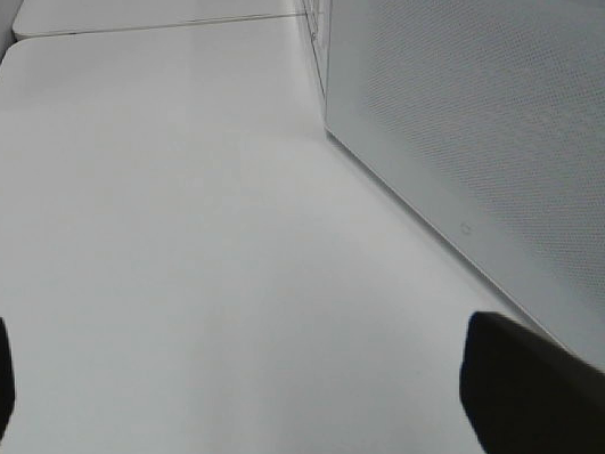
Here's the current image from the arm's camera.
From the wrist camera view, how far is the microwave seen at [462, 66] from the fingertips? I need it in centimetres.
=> 28.4 centimetres
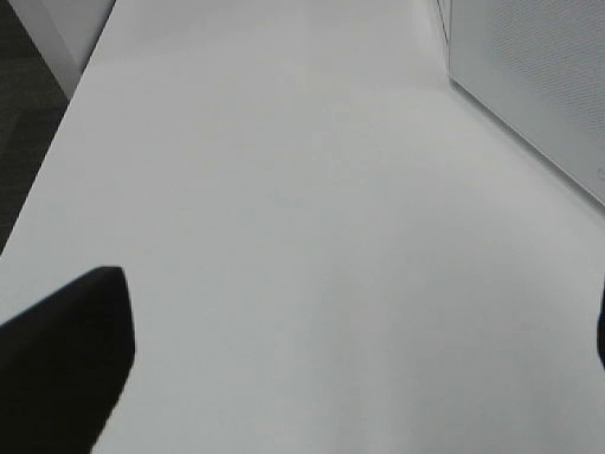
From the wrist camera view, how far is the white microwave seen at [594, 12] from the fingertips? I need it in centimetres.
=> 29.4 centimetres
